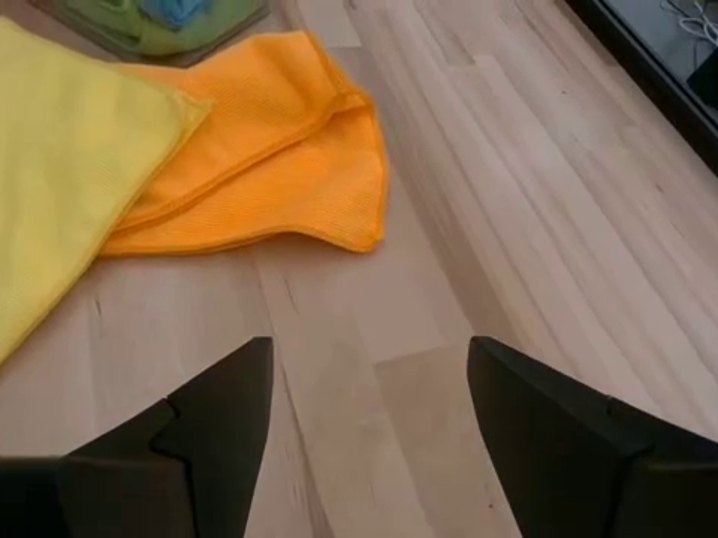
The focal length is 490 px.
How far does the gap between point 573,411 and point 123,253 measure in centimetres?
25.7

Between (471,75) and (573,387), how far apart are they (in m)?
0.398

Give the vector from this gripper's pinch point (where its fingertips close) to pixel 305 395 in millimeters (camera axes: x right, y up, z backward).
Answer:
(-33, -47, -143)

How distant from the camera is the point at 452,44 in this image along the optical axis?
1.474 ft

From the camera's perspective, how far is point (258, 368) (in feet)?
0.289

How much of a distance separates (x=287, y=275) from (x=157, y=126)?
0.121 m

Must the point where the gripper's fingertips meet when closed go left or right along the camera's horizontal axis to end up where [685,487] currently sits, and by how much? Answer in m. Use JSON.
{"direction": "right", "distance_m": 0.030}

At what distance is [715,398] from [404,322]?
0.662 feet

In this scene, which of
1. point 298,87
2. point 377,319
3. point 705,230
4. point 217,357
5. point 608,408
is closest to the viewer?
point 608,408

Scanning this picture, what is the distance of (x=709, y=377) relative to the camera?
12.51 inches

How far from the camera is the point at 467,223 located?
0.338 m

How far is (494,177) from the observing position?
0.367 metres

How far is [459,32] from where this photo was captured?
0.462m

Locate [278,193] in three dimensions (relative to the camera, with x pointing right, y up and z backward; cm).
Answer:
(-5.1, 4.7, -30.5)

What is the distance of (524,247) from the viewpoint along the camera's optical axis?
33.9cm

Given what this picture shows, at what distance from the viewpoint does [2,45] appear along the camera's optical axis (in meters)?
0.316

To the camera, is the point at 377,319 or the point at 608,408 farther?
the point at 377,319

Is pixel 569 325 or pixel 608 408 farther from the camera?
pixel 569 325

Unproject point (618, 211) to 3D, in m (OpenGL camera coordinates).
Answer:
(0.196, 0.044, -0.378)

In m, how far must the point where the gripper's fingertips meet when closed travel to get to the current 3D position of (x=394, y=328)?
0.177

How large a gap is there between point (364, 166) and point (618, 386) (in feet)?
0.680

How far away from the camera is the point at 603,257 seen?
1.150ft

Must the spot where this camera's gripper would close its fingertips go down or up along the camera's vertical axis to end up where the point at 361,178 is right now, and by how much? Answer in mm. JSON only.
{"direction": "up", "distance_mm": 77}

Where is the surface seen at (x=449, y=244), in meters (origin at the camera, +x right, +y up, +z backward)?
(0.059, 0.016, -0.325)

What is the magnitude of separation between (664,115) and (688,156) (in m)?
0.046

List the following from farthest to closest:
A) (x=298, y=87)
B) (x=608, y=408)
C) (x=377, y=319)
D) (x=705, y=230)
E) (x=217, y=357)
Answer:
(x=705, y=230)
(x=298, y=87)
(x=377, y=319)
(x=217, y=357)
(x=608, y=408)

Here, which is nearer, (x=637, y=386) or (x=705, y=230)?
(x=637, y=386)
